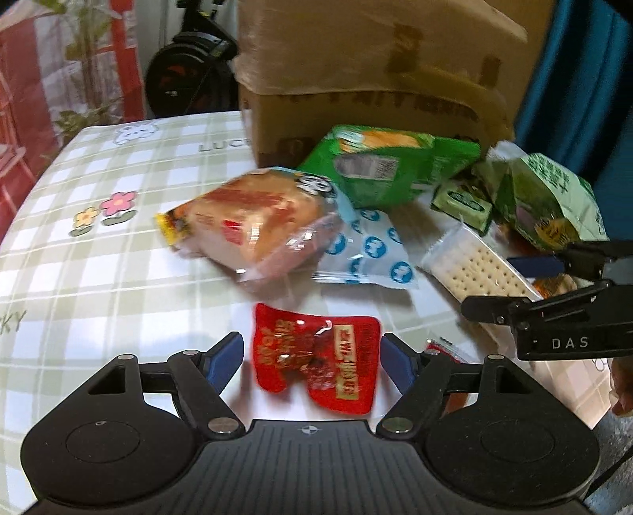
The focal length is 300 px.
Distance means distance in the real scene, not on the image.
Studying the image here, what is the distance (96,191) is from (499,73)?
1.534ft

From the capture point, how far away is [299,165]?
0.274 meters

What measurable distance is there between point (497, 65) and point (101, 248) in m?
0.433

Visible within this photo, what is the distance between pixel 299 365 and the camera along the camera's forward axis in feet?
0.519

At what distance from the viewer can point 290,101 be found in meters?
0.220

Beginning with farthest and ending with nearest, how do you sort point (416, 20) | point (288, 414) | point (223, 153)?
point (223, 153) > point (416, 20) > point (288, 414)

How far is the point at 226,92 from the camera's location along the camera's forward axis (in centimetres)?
102.4

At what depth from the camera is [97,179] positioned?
28.0cm

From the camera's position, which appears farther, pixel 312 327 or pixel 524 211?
pixel 524 211

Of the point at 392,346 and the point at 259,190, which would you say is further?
the point at 259,190

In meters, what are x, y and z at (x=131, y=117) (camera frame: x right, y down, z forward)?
(-0.650, -0.537, 0.821)

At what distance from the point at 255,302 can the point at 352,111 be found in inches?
7.23

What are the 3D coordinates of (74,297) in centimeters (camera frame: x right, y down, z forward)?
(-19.1, 2.4, 18.1)

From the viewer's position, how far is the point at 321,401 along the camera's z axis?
147 millimetres

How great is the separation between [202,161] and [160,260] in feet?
0.499

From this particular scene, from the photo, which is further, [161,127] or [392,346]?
[161,127]

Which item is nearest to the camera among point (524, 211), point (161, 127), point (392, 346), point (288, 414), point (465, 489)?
point (465, 489)

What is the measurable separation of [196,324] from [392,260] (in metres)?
0.139

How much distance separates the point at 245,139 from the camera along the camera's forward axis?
1.151 feet

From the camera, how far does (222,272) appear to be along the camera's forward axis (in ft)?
0.701

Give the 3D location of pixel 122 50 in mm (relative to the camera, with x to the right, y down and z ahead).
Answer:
(-625, -712, 624)

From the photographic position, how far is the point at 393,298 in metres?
0.214

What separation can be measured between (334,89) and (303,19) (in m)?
0.070
